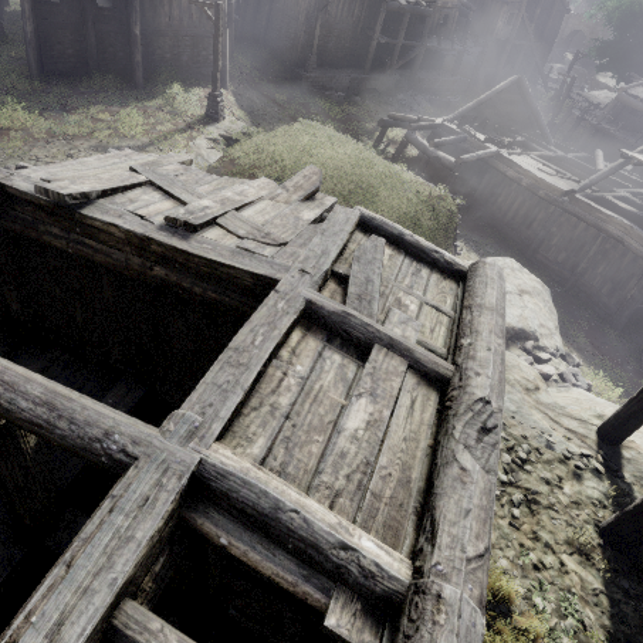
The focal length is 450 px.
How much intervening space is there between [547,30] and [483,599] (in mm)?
52258

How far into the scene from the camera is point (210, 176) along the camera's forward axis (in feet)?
25.2

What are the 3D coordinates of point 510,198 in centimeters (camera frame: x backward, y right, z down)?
(-2383, 973, -653)

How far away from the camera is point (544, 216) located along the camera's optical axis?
2252 cm

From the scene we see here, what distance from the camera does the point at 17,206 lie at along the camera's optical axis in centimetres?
583

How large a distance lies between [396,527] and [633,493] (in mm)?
6971

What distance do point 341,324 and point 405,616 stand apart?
258cm

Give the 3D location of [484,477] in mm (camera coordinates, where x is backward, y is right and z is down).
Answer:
(-3972, 1321, 1254)

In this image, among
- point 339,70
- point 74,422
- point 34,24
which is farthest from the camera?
point 339,70

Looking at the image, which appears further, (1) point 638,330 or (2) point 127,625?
(1) point 638,330

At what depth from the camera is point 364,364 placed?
4875 mm

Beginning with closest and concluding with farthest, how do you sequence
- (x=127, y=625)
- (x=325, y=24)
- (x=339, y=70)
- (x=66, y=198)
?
(x=127, y=625)
(x=66, y=198)
(x=325, y=24)
(x=339, y=70)

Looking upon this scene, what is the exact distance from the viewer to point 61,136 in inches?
638

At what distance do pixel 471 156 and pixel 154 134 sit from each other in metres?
15.8

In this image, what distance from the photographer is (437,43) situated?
35029 millimetres

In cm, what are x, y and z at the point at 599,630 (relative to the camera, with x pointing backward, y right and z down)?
(-683, 371, 411)

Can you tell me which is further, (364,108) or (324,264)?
(364,108)

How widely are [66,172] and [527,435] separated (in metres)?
9.26

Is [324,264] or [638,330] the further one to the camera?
[638,330]

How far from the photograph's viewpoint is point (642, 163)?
68.4 ft

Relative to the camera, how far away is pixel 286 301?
485 centimetres

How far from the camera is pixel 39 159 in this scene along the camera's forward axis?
47.5ft

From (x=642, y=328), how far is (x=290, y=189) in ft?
66.3
